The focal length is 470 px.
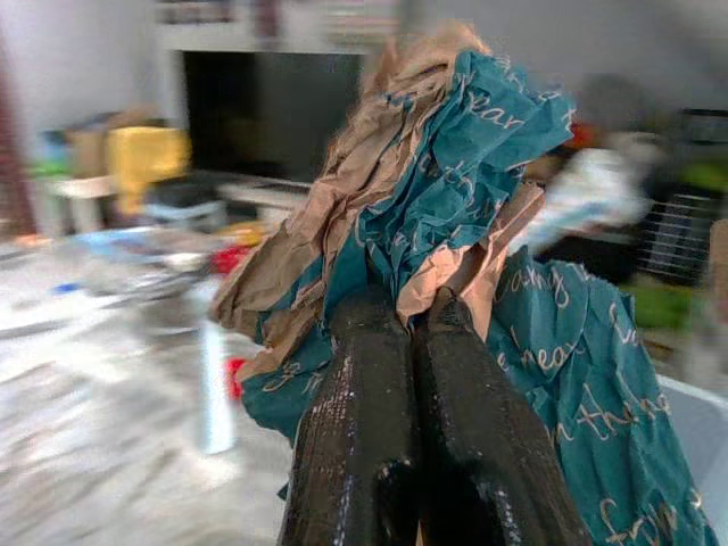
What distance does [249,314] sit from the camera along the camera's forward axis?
0.406 ft

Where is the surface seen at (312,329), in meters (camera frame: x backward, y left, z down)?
(-0.116, 0.014, 0.014)

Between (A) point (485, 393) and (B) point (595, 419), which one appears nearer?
(A) point (485, 393)

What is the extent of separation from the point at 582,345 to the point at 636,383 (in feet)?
0.046

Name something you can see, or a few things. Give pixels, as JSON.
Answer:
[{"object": "dark television", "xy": [269, 113]}]

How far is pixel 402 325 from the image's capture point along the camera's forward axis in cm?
8.3

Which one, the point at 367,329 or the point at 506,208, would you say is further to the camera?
the point at 506,208

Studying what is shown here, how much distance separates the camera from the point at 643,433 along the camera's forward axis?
0.099 m

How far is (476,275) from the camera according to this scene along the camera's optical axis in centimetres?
10.2

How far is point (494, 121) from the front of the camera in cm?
10.9

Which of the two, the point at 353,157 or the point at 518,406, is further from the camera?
the point at 353,157

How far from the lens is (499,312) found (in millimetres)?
116

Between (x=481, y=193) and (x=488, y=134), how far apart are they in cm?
1.4

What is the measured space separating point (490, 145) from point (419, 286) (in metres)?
0.041

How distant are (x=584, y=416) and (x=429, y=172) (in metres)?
0.066

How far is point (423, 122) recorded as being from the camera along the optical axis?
0.107 meters

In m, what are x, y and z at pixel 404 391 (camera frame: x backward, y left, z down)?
(-0.064, -0.005, 0.016)

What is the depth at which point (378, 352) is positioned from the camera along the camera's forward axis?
70 millimetres
